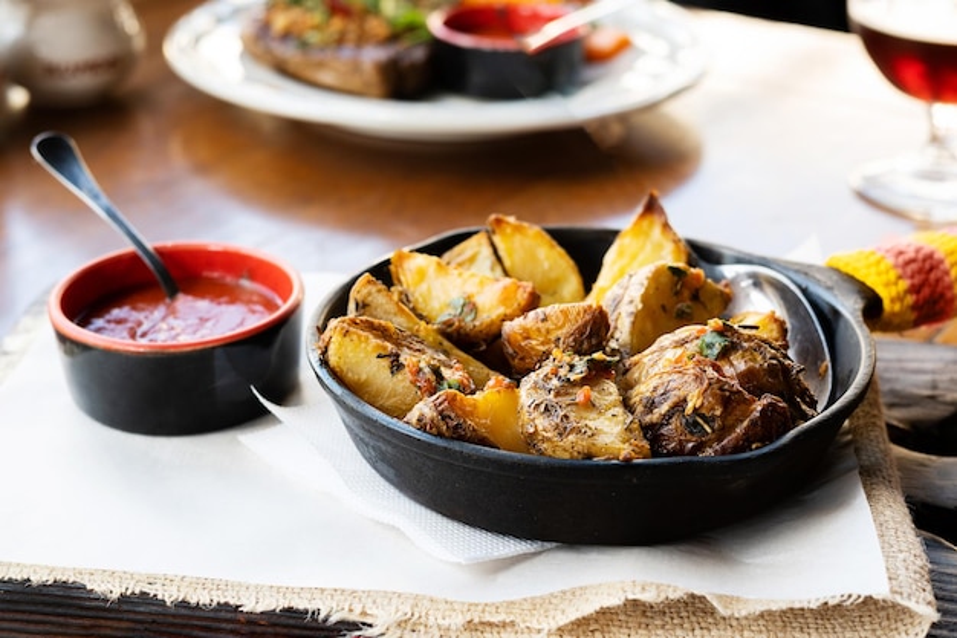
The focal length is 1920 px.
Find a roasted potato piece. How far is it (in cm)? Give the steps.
Pixel: (716, 390)
Opposite edges: (622, 386), (812, 393)
Apparent span = √((812 − 622)² + (393 − 386)²) = 190 px
True span ≈ 5.5 cm
Distance from the camera = focal length × true span ÷ apparent span = 1920 × 5.5 ÷ 190 = 55.6 cm
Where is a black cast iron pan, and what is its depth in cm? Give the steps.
Pixel: (610, 484)
Opposite edges: (372, 465), (862, 397)
Apparent span = √((862 − 372)² + (465 − 397)²) = 495 px
True span ≈ 14.4 cm
Distance from the camera = focal length × true span ÷ apparent span = 1920 × 14.4 ÷ 495 = 55.9 cm
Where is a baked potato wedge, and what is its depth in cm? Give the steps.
Pixel: (387, 363)
Opposite edges: (320, 340), (474, 390)
Apparent span = √((474 − 320)² + (390 − 340)²) = 162 px
True span ≈ 4.9 cm
Distance from the camera = focal length × true span ÷ apparent span = 1920 × 4.9 ÷ 162 = 58.1 cm
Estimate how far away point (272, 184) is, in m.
0.942
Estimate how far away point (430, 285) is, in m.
0.639
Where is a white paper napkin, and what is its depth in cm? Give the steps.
Pixel: (367, 485)
Opposite edges: (263, 403), (526, 553)
Apparent span = √((526 − 263)² + (553 − 403)²) = 303 px
True span ≈ 9.5 cm
Distance from the camera = focal length × true span ÷ apparent span = 1920 × 9.5 ÷ 303 = 60.2 cm
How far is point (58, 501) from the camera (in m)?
0.611
